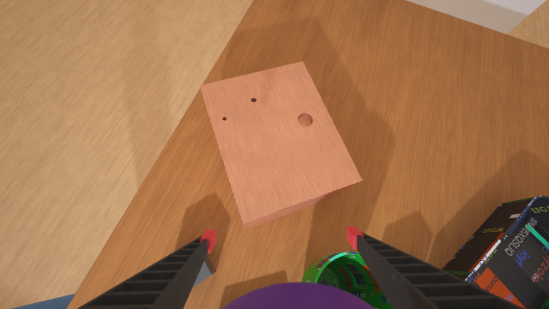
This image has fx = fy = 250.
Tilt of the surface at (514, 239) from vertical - 90°
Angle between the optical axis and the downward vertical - 22°
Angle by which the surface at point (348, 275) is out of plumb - 11°
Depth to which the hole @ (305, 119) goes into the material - 0.007 metres
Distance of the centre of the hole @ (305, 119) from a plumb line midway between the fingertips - 0.135 metres
